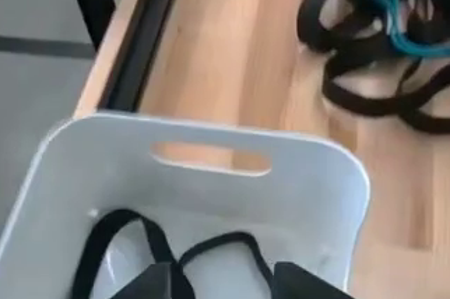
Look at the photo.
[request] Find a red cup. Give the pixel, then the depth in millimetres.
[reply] This photo doesn't show any red cup.
